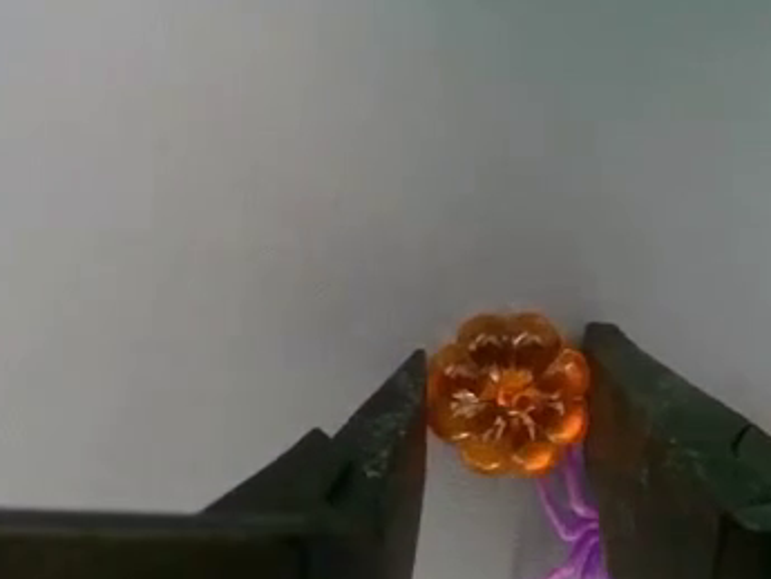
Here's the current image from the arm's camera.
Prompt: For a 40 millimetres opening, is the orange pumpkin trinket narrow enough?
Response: yes

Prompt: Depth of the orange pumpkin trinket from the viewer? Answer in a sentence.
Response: Its depth is about 95 millimetres.

